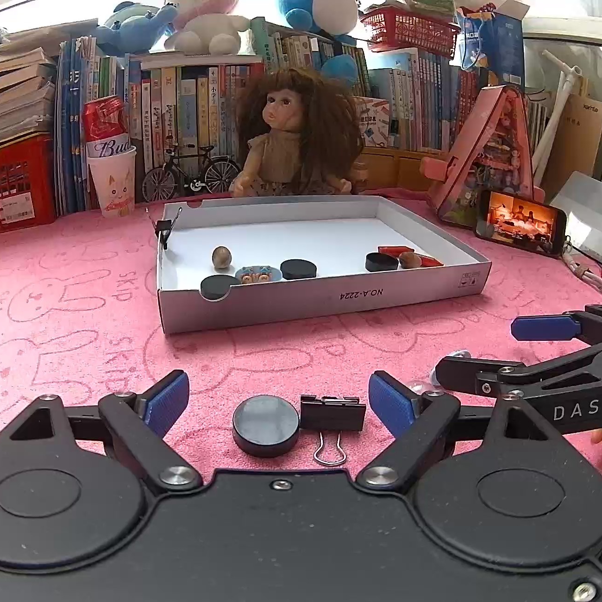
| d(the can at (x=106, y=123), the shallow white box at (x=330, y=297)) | 39.1 cm |
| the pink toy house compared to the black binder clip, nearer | the black binder clip |
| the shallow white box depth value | 25.3 cm |
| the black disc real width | 3.3 cm |
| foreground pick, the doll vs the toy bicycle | the doll |
